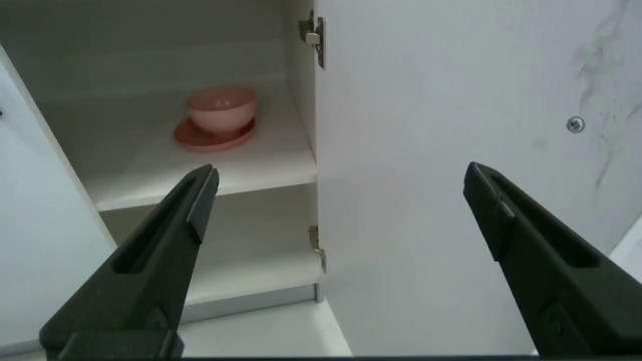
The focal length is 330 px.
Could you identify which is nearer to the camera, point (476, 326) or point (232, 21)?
point (476, 326)

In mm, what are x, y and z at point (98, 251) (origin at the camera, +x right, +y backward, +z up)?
(-365, -547, -110)

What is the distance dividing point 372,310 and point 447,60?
35.5 centimetres

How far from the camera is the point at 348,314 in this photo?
0.575 m

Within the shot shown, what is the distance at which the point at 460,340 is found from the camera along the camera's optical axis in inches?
10.93

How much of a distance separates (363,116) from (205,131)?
422mm

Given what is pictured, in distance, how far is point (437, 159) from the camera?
24.8cm

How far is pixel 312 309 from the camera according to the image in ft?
2.643

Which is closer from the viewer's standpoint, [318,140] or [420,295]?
[420,295]

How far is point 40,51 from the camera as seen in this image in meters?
0.748

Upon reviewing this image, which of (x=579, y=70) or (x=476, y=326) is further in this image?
(x=476, y=326)

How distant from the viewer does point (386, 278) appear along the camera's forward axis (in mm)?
389

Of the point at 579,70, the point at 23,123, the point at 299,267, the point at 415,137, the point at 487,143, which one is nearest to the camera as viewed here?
the point at 579,70

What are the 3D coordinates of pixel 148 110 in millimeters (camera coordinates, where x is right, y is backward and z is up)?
(-394, -763, 175)

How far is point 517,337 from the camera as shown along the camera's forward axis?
216 millimetres

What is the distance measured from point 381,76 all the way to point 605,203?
0.647 ft

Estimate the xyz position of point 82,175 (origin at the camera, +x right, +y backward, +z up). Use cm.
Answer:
(-41.3, -57.4, 1.7)

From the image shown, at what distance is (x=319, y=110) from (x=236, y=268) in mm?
450

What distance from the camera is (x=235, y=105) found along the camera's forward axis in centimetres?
70.0

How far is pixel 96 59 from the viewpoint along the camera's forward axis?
2.598 feet

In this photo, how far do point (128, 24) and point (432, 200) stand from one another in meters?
0.836

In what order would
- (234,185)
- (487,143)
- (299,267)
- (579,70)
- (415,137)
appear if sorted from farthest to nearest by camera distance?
(299,267) → (234,185) → (415,137) → (487,143) → (579,70)

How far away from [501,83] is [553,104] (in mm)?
32
